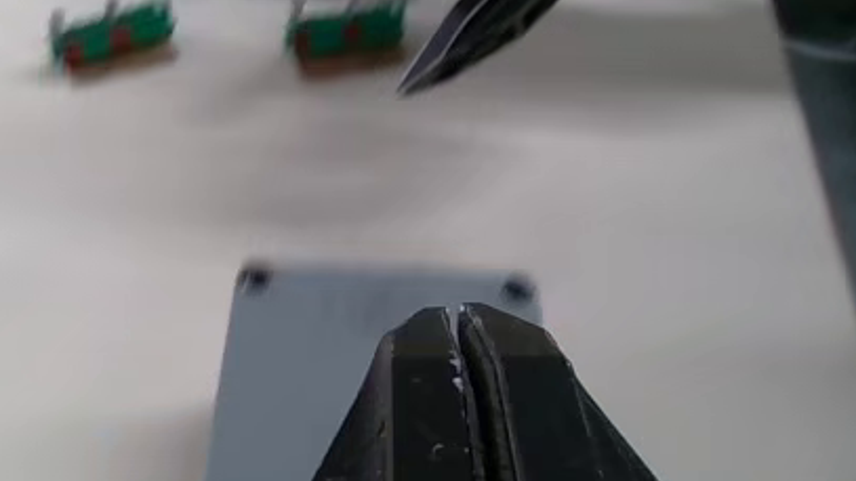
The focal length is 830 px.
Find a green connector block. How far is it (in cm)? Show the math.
Position in the image: (137, 28)
Opposite edges: (51, 45), (172, 17)
Span in the image = sqrt((172 - 51)^2 + (45 - 17)^2) = 124 px
Real span: about 4.7 cm
Distance = focal length * real span / span in the image = 830 * 4.7 / 124 = 31.5 cm
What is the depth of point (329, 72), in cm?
32.6
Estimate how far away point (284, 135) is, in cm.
30.4
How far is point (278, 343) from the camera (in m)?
0.194
